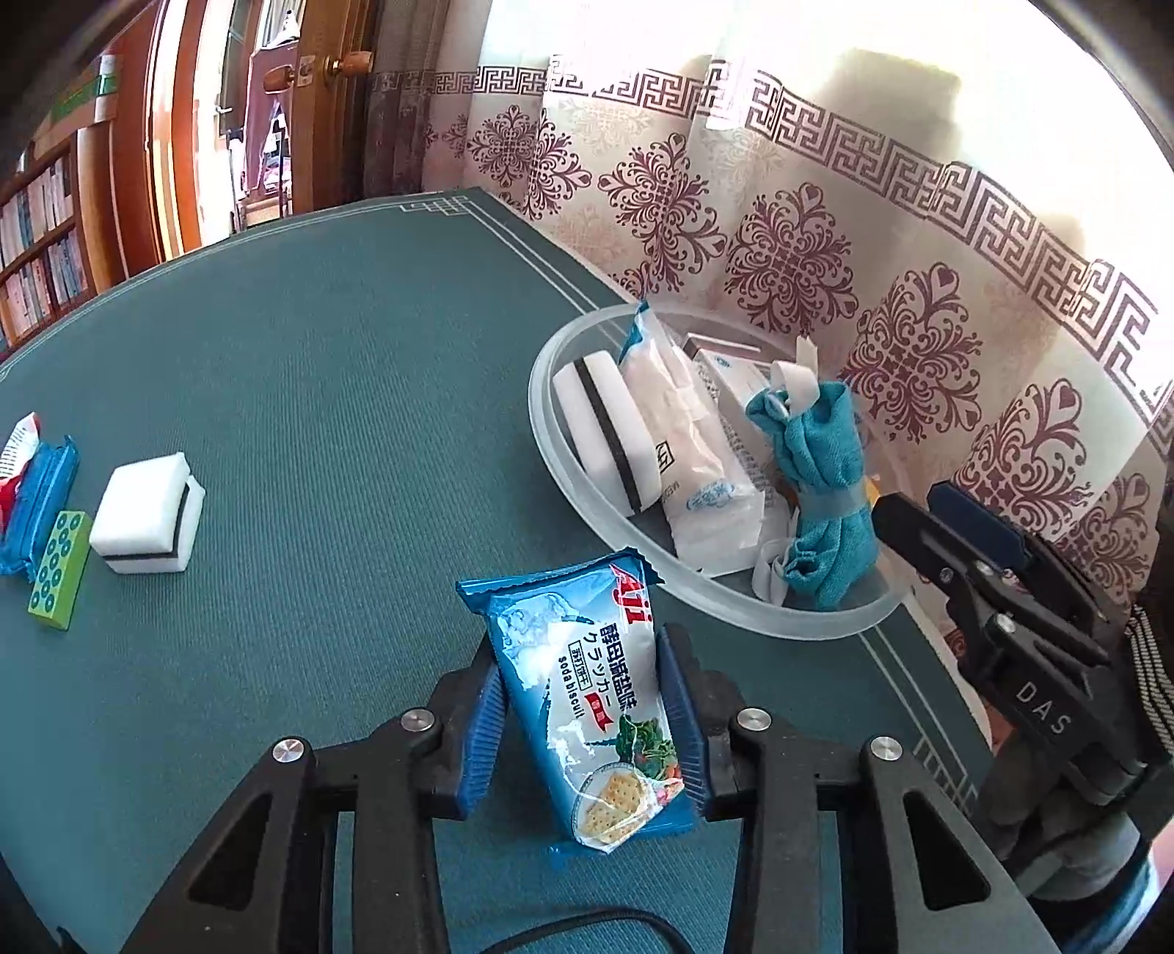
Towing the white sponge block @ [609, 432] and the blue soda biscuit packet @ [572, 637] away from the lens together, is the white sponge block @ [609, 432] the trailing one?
no
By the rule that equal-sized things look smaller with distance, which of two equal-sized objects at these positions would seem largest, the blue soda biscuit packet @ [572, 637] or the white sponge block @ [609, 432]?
the blue soda biscuit packet
